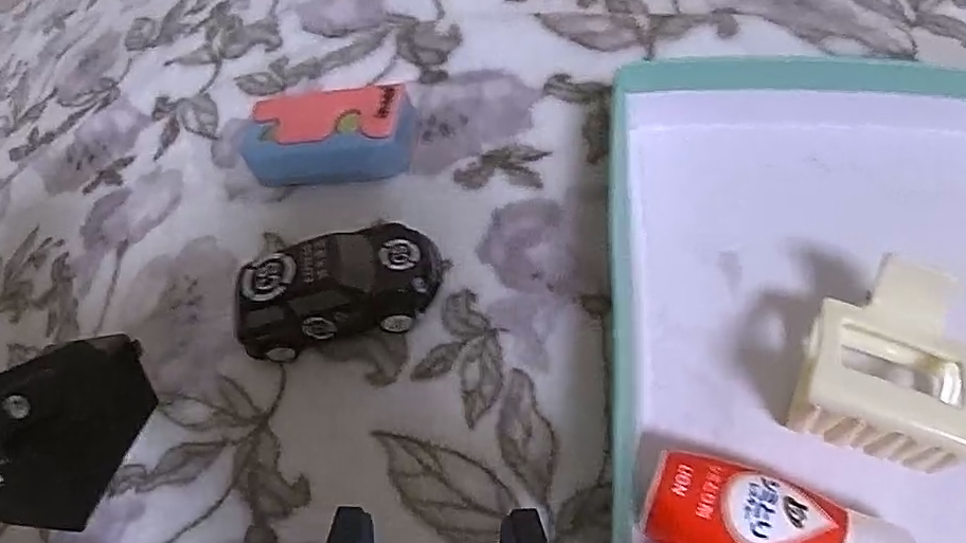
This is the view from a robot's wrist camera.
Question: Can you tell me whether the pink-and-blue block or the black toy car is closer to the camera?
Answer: black toy car

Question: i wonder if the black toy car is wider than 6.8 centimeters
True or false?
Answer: false

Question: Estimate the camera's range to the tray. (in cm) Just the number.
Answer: 19.3

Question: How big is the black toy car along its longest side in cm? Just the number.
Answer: 7.0

